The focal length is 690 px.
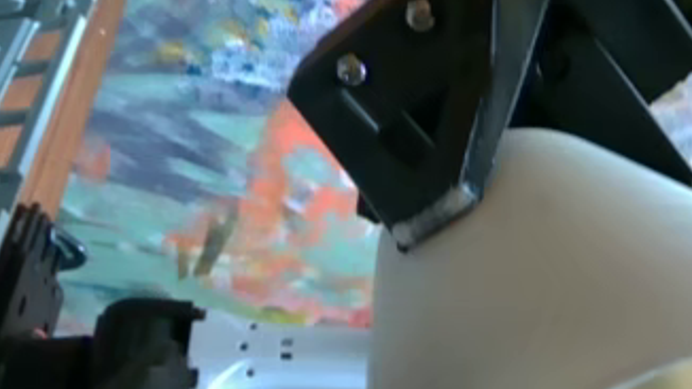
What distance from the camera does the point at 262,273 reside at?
130.3cm

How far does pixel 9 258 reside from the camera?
53.8 centimetres

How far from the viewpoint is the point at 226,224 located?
4.001ft

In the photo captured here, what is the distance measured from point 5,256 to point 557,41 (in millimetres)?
495

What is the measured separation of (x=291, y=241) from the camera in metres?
1.246

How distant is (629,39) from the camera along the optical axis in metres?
0.178

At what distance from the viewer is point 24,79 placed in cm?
48.7

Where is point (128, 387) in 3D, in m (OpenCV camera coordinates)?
(-0.024, 0.021, 0.078)

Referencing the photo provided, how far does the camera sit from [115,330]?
476 millimetres

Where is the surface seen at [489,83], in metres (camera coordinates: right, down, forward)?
(0.026, -0.020, 0.123)

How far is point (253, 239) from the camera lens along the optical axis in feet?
4.079

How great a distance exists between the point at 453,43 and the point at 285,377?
37.0cm

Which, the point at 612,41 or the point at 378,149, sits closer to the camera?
the point at 378,149

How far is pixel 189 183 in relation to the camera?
1156 mm

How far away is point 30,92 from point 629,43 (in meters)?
0.423

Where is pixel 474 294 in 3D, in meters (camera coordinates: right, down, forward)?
(0.016, 0.012, 0.086)

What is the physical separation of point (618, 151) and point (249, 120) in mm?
917

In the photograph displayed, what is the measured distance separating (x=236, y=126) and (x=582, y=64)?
0.932 metres
